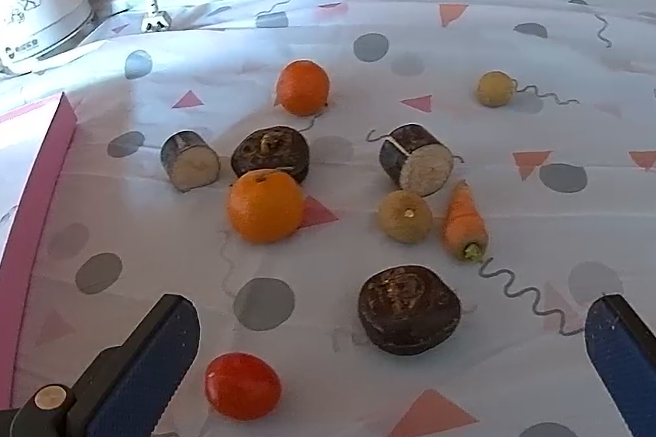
If a flash went off at the camera, which object would its light reach first, the red tomato at (243, 386) or the carrot? Answer in JSON.
Answer: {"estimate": "the red tomato"}
To drag the small yellow-brown fruit at (406, 215) away from the red tomato at (243, 386), should I pull it rightward in the picture? Answer in JSON.
Answer: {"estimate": "yes"}
To tow the carrot closer to the centre of the photo, which side of it should the rope be tied to, left or right? Answer in JSON.
Answer: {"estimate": "left"}
If the red tomato at (243, 386) is dragged toward the small yellow-brown fruit at (406, 215), which side of the red tomato at (243, 386) leads, left or right? Answer in JSON.
Answer: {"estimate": "right"}
If someone denied that the red tomato at (243, 386) is nearer the camera than the carrot, would they be right or wrong? Answer in JSON.
Answer: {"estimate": "wrong"}
Swinging the camera to the right, is the carrot lost from view earlier or later than the middle of the current shot? Answer in JSON.
Answer: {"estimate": "later"}
